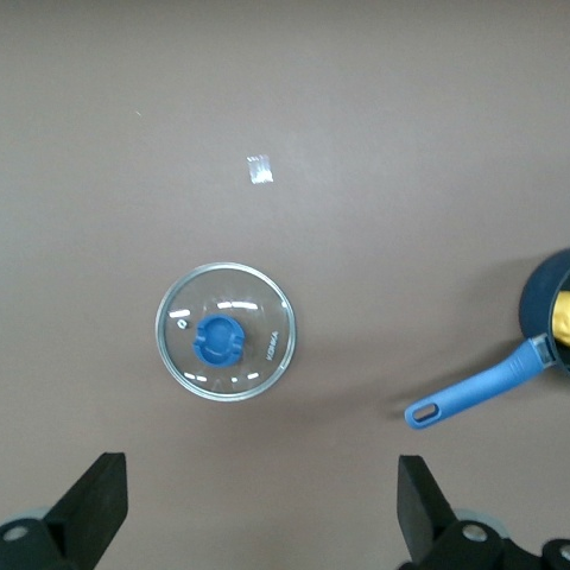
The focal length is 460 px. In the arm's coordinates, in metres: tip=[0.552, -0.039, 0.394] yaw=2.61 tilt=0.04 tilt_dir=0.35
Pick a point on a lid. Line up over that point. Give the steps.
Lid: pixel (226, 346)
Where the gripper would land: (294, 300)
Error right in the picture ≈ -0.078 m
Error up in the picture ≈ -0.045 m
Picture right, in the arm's axes = (cos(yaw), sin(yaw)) = (cos(2.61), sin(2.61)) = (-0.862, 0.507)
Picture up, in the arm's axes = (-sin(yaw), cos(yaw)) = (-0.507, -0.862)
Move = error right × picture right + error up × picture up = -0.078 × (-0.862, 0.507) + (-0.045) × (-0.507, -0.862) = (0.090, -0.001) m
Target = tip + move = (0.552, -0.039) + (0.090, -0.001) = (0.642, -0.040) m
Distance to move = √(0.090² + (-0.001)²) = 0.090 m
Lined up already (within 0.02 m)? 0.090 ≥ 0.02, so no
